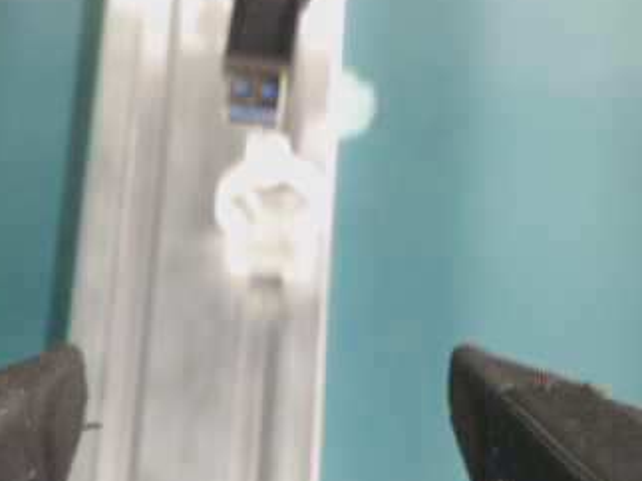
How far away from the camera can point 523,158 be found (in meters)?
0.344

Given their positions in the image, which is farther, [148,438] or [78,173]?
[78,173]

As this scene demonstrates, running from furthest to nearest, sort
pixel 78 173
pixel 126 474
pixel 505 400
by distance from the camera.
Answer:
pixel 78 173, pixel 126 474, pixel 505 400

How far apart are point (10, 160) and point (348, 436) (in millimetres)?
114

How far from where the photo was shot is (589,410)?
13.1 cm

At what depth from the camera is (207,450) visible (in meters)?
0.285

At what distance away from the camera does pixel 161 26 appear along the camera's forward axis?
32.2cm

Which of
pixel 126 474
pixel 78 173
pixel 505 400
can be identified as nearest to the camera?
pixel 505 400

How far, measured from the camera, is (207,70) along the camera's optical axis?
319mm

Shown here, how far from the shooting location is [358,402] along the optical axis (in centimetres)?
31.7

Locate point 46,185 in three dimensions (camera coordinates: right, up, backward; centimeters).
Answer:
(-7.1, 1.4, -33.0)

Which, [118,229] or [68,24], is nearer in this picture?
[118,229]

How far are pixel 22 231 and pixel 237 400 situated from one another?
3.07 inches

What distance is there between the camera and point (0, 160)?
1.087 feet

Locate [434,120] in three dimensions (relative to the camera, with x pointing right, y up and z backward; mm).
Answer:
(31, 32, -346)

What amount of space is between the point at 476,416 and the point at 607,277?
0.185 m

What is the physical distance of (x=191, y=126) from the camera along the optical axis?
31.3 cm

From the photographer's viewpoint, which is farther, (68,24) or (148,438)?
(68,24)

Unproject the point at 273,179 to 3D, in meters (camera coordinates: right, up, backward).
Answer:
(-0.010, 0.013, -0.275)

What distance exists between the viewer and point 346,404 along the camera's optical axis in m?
0.317

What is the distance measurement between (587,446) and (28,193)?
234mm

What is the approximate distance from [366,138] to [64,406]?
7.59 inches
